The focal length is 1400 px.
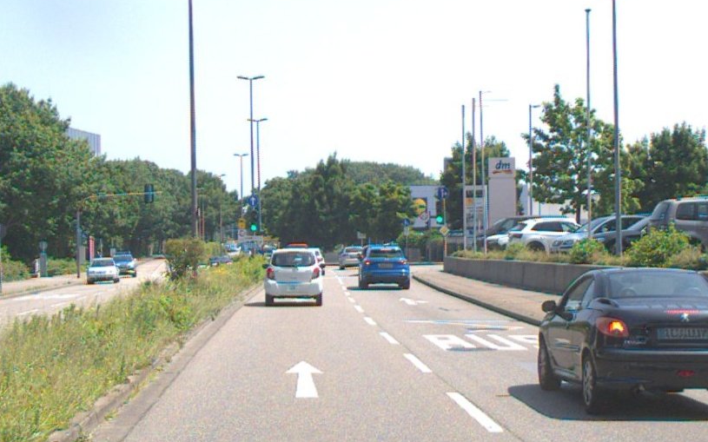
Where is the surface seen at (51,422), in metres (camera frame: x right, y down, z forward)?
(-2.37, 1.51, 10.94)

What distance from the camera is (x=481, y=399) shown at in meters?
14.7

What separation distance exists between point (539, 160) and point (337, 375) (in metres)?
61.4

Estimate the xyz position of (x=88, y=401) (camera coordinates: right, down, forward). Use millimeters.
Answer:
(-2398, 1551, 12578)

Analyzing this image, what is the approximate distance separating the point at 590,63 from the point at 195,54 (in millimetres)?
11765

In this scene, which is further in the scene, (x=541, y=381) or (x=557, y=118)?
(x=557, y=118)

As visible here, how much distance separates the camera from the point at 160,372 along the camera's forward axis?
17710mm

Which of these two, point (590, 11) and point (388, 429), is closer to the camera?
point (388, 429)

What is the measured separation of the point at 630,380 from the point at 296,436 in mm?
3215

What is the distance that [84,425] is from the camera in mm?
11318

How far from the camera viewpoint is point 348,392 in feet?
50.6

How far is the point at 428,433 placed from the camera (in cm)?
1196

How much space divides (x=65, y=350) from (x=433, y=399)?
3.85 meters

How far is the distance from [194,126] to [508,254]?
18.8 metres

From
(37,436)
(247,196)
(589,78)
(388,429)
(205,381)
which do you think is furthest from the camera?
(247,196)

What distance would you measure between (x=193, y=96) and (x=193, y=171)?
1.95 meters

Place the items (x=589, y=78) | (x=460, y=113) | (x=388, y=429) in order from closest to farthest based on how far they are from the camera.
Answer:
(x=388, y=429)
(x=589, y=78)
(x=460, y=113)

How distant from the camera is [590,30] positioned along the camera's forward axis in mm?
41634

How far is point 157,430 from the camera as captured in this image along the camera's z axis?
11840 mm

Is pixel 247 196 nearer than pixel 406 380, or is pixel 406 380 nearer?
pixel 406 380

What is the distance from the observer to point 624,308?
13012 millimetres

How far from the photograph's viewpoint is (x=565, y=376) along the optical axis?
50.4 ft

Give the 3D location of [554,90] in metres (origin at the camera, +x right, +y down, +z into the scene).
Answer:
(10.99, -6.81, 77.53)
